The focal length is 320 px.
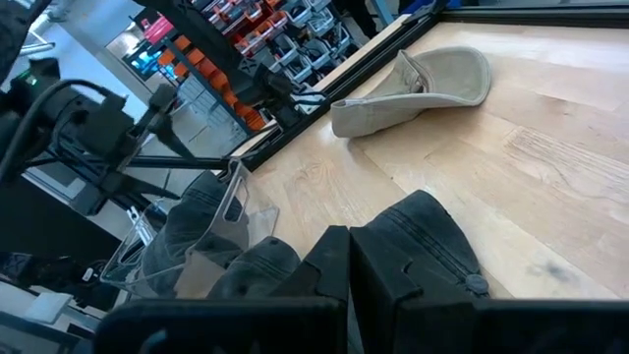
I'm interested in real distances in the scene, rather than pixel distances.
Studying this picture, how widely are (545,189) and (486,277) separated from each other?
0.100m

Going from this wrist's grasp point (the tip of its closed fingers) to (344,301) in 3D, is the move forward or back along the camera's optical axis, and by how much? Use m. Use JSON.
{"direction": "back", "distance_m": 0.052}

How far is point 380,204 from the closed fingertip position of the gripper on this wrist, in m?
0.295

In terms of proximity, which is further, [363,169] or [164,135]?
[363,169]

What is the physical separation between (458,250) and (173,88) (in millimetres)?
372

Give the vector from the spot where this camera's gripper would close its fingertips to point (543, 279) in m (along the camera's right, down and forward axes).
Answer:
(0.161, 0.057, 0.128)

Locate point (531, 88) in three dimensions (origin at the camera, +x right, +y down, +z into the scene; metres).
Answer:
(0.259, -0.110, 0.377)

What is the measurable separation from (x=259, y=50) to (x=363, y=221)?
221.5cm

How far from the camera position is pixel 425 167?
1.284 feet

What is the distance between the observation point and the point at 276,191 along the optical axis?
57.8 cm

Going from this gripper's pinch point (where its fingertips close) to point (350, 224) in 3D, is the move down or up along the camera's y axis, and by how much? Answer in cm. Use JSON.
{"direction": "down", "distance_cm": 3.8}

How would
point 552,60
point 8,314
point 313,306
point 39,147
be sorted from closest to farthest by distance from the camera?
point 313,306 → point 39,147 → point 552,60 → point 8,314

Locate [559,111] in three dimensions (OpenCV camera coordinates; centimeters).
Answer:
(25.7, -7.2, 33.0)

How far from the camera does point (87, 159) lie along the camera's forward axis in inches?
14.34

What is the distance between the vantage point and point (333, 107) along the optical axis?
1.531 ft

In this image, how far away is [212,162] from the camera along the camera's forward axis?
66.4cm

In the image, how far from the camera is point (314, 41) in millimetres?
2346

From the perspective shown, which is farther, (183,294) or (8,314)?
(8,314)

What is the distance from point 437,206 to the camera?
29.5 cm

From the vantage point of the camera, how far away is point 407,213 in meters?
0.296

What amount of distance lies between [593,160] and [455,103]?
6.34 inches

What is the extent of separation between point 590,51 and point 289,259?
16.36 inches

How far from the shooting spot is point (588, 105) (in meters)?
0.314

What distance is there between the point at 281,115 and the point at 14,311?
1.429 meters

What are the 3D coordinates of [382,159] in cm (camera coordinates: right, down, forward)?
(9.6, -2.9, 45.3)

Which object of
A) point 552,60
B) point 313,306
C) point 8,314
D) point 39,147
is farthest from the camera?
point 8,314
